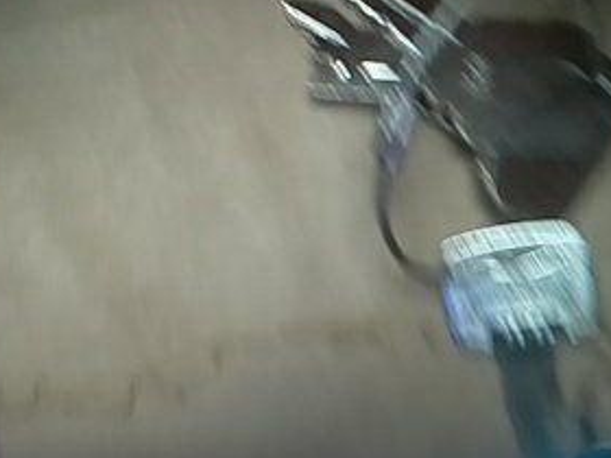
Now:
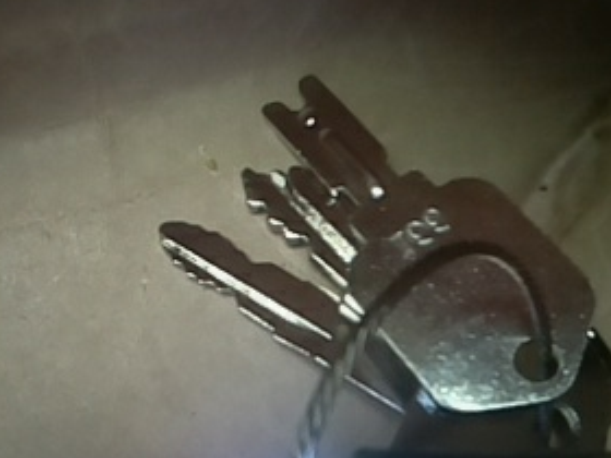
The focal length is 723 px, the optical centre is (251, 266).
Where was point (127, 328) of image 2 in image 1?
[233, 91]
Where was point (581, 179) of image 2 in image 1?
[574, 3]
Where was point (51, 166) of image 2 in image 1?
out of view
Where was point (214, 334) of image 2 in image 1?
[298, 100]
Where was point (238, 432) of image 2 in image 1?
[314, 172]
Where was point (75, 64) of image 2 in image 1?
out of view
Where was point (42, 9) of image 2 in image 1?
out of view
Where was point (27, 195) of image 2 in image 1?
out of view
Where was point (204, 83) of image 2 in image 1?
out of view
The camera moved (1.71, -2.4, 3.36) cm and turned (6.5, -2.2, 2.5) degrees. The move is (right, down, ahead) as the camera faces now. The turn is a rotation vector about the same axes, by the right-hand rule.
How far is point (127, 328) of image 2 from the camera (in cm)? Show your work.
In image 1: (233, 91)
Lens distortion: small
Without the rotation = (233, 91) rotated by (-6.5, 2.2, -2.5) degrees = (255, 176)
Shift in y = 176 - 328 = -152 px
Pixels from centre = 176 - 266 = -90 px
Depth = (focal length * move down - pixels from centre * move ahead) / shift = (723 * (-2.4) - (-90) * 3.36) / (-152) = (-1735.2 - (-302.4)) / (-152) = -1432.8 / (-152) = 9.4 cm
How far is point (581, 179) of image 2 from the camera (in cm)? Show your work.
In image 1: (574, 3)
Lens distortion: too large to triangulate
Depth by eye: about 9.8 cm
